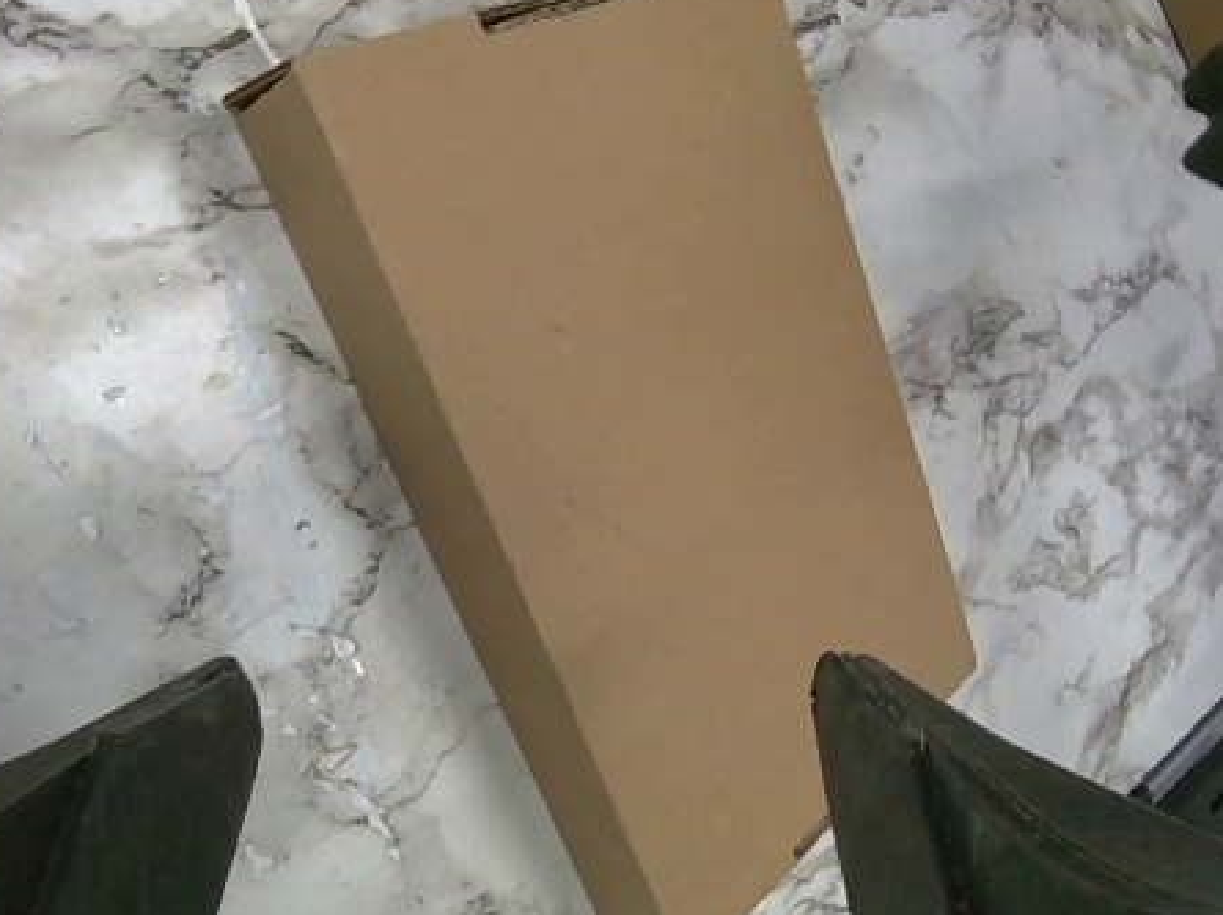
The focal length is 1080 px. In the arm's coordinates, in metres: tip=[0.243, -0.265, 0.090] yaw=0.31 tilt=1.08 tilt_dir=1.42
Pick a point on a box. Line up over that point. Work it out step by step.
Box: pixel (562, 212)
Spot straight below the gripper: (291, 652)
Error right in the image ≈ 0.040 m
Error up in the image ≈ 0.085 m
Image right, in the arm's axes = (cos(yaw), sin(yaw)) = (cos(0.31), sin(0.31)) = (0.952, 0.305)
Image up, in the arm's axes = (-sin(yaw), cos(yaw)) = (-0.305, 0.952)
Move = error right × image right + error up × image up = 0.040 × (0.952, 0.305) + 0.085 × (-0.305, 0.952) = (0.012, 0.093) m
Goal = tip + move = (0.243, -0.265) + (0.012, 0.093) = (0.255, -0.172) m
Distance to move = √(0.012² + 0.093²) = 0.094 m
Already lined up (within 0.02 m)? 0.094 ≥ 0.02, so no
